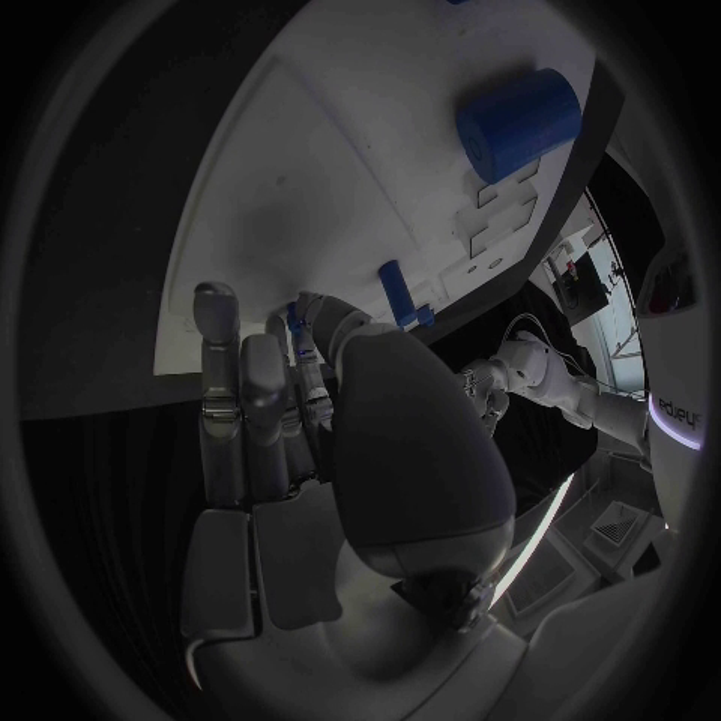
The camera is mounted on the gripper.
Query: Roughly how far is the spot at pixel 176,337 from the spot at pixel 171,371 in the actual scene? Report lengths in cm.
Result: Around 6.2 cm.
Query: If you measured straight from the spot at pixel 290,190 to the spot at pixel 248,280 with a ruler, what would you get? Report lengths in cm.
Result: My estimate is 4.8 cm.
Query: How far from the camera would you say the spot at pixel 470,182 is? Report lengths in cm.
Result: It's 9.5 cm away.
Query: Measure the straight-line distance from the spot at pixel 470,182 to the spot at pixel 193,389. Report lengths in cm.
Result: Around 34.0 cm.
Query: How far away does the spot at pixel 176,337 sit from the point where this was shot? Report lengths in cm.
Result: About 11.9 cm.
